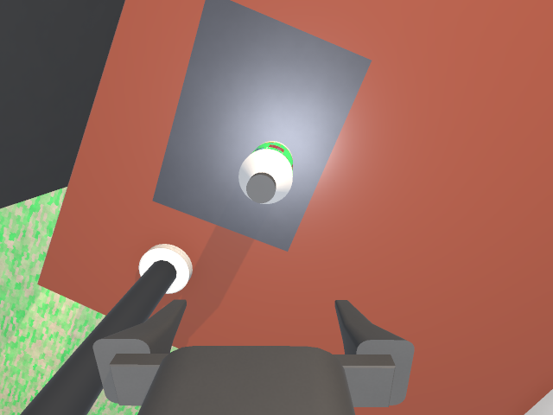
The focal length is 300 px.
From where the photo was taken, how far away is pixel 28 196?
2.557 ft

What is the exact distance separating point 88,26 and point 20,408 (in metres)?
2.026

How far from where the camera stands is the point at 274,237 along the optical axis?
515 mm

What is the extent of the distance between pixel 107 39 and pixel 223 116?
0.549m

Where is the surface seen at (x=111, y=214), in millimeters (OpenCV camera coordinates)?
(-283, 13, 519)

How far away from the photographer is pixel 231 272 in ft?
1.774

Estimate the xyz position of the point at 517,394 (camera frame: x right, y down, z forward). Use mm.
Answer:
(470, 365, 588)

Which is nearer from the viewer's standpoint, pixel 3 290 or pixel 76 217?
pixel 76 217

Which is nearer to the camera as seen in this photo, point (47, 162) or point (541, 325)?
point (541, 325)

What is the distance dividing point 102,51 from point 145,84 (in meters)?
0.459

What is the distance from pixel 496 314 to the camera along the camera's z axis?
53.7cm

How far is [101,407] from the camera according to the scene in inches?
63.18

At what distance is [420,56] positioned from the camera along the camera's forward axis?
0.421 m

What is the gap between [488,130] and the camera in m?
0.445

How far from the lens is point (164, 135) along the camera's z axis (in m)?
0.473

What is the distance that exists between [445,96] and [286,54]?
0.777 feet

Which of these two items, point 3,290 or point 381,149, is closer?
point 381,149

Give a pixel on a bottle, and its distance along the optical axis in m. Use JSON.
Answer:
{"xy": [270, 167], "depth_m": 0.330}
